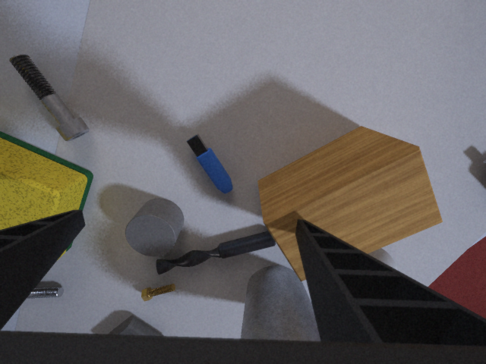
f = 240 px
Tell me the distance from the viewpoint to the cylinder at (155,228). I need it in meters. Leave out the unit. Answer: 0.157
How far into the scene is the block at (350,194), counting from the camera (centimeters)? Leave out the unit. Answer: 11.1
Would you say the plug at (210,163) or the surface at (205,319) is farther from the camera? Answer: surface at (205,319)
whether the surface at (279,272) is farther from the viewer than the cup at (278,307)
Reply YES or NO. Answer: YES.
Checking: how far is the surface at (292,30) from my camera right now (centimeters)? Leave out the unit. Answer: 13.7
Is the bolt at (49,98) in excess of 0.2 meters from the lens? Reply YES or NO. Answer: NO.
